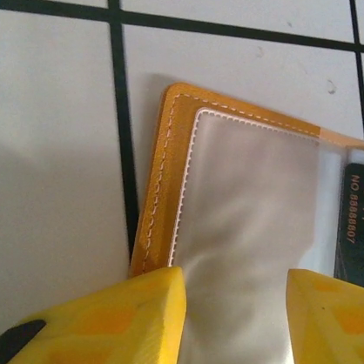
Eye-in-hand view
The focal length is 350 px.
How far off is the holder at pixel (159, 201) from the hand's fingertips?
3.0 cm away.
